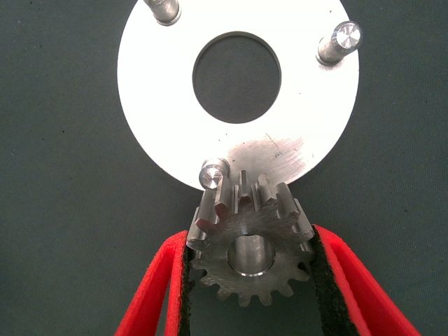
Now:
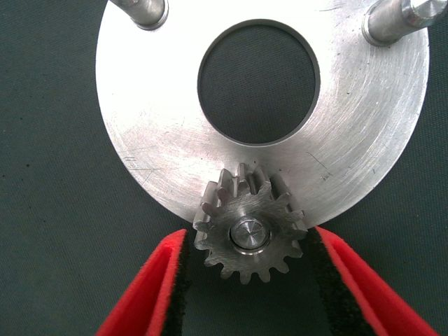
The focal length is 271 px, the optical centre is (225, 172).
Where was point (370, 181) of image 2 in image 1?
[309, 163]
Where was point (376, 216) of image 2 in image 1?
[314, 193]
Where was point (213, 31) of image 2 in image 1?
[209, 36]
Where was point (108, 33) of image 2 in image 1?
[133, 26]
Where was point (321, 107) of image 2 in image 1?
[280, 102]
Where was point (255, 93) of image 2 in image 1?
[234, 86]
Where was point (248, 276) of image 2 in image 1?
on the gripper
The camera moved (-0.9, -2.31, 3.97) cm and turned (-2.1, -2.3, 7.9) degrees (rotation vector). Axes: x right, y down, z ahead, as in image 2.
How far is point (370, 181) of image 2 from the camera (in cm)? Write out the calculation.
Match in image 1: (309, 163)
Lens distortion: small
With the camera's turn undone = (309, 163) rotated by (2.1, 2.3, -7.9) degrees = (319, 140)
Shift in x = 319 − 370 = -51 px
Pixels from centre = 319 − 225 = 94 px
Depth = (focal length × move right − pixels from centre × move ahead) ÷ shift = (271 × (-0.9) − 94 × 3.97) ÷ (-51) = (-243.9 − 373.18) ÷ (-51) = -617.08 ÷ (-51) = 12.1 cm
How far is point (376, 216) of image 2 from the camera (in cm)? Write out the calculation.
Match in image 1: (314, 193)
Lens distortion: small
With the camera's turn undone = (314, 193) rotated by (2.1, 2.3, -7.9) degrees = (327, 170)
Shift in x = 327 − 376 = -49 px
Pixels from centre = 327 − 225 = 102 px
Depth = (focal length × move right − pixels from centre × move ahead) ÷ shift = (271 × (-0.9) − 102 × 3.97) ÷ (-49) = (-243.9 − 404.94) ÷ (-49) = -648.84 ÷ (-49) = 13.2 cm
